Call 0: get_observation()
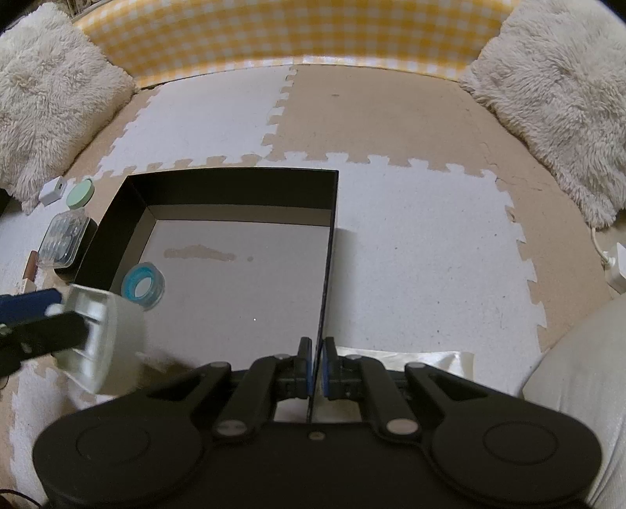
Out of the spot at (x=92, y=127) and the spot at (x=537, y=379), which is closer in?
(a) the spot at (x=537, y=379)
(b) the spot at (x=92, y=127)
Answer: a
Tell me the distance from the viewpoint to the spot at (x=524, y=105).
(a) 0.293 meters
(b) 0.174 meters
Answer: a
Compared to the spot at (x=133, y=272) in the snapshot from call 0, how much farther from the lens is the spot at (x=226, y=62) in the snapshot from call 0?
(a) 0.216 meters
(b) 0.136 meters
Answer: a
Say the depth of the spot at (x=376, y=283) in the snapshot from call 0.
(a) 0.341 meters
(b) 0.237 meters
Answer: b
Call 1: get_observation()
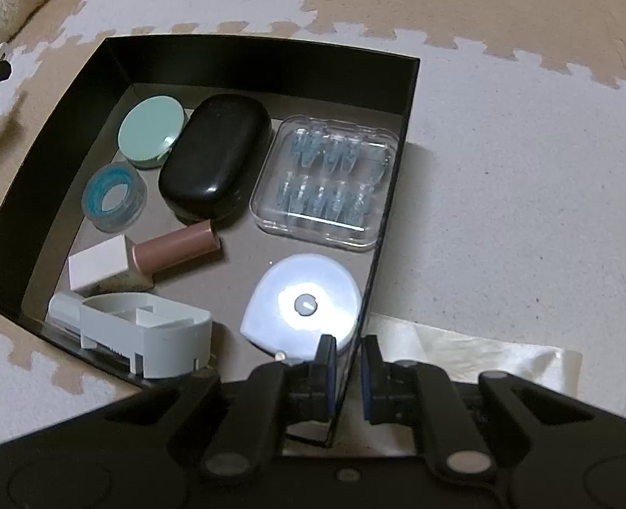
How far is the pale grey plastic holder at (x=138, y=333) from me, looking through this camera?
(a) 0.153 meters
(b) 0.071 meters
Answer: a
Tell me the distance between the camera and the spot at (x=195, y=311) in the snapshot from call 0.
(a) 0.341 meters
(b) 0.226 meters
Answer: b
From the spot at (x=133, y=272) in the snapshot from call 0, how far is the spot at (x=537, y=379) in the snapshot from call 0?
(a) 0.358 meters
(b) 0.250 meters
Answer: a
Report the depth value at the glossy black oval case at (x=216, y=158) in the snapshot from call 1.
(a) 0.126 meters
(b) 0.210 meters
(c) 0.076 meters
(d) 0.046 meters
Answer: b
